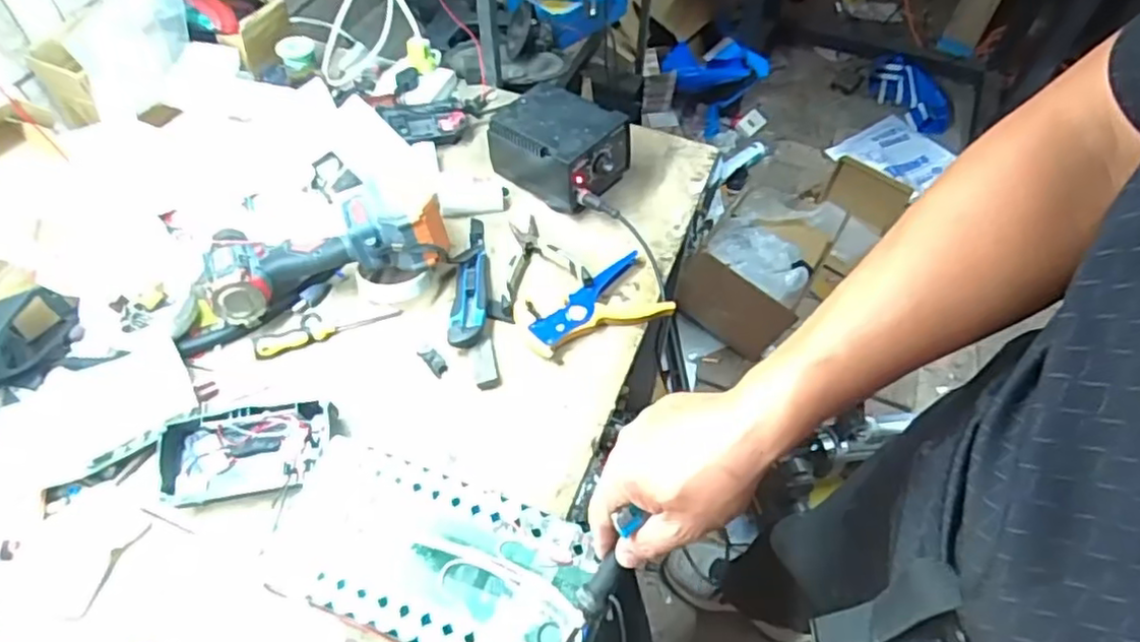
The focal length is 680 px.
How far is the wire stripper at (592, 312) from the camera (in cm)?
74.7
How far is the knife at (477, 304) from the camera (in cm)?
75.9
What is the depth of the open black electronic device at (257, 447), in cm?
63.5
